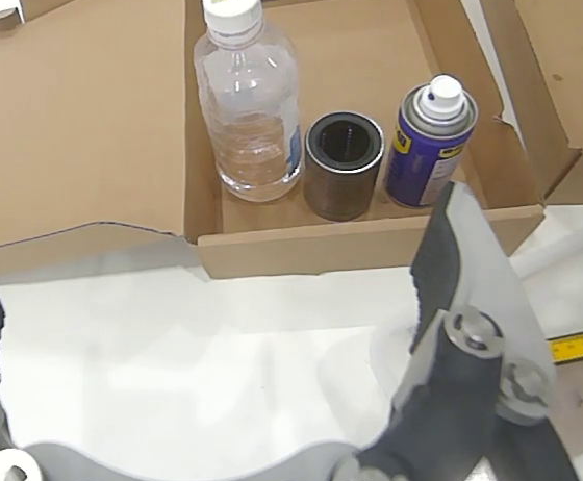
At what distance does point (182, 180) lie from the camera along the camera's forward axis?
0.329 m

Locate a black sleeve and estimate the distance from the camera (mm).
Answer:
(345,149), 350 mm

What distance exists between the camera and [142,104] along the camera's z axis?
36.8cm

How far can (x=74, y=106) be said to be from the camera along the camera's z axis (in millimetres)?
392

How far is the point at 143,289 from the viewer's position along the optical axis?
370mm

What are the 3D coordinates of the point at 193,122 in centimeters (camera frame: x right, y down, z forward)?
(-7.2, -8.8, 36.6)

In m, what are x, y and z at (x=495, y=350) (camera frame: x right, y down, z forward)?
(0.032, 0.017, 0.091)

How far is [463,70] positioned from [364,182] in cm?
13.8

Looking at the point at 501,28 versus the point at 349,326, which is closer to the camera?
the point at 349,326

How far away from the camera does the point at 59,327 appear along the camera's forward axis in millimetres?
358

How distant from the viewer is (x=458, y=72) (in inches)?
16.06

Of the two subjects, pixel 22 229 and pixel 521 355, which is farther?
pixel 22 229

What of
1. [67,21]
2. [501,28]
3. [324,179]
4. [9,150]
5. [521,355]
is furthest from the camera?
[67,21]

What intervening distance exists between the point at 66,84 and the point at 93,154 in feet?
0.328

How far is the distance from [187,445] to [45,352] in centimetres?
12.2

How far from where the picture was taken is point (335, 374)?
349 millimetres

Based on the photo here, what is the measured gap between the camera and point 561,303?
1.200ft

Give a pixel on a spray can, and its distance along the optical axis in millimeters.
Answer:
(428, 142), 312 millimeters

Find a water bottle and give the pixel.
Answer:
[249, 95]

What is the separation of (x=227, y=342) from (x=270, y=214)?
0.326 ft
